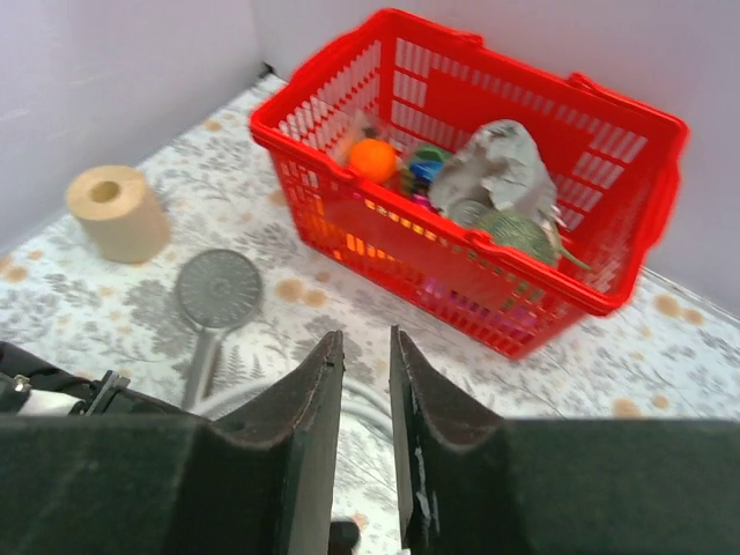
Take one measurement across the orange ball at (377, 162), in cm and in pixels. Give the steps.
Physical size: about 7.4 cm
Edges: (358, 142), (391, 176)
Size in pixels = sqrt((391 - 358)^2 + (176 - 142)^2) = 47 px
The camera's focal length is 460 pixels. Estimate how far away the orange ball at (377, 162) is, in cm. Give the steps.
Depth = focal length * physical size / size in pixels = 460 * 7.4 / 47 = 72.4 cm
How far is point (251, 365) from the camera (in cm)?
61.1
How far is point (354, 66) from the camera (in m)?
0.636
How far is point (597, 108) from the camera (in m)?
0.583
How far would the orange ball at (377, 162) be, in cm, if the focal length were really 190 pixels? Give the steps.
Depth = focal length * physical size / size in pixels = 190 * 7.4 / 47 = 29.9 cm
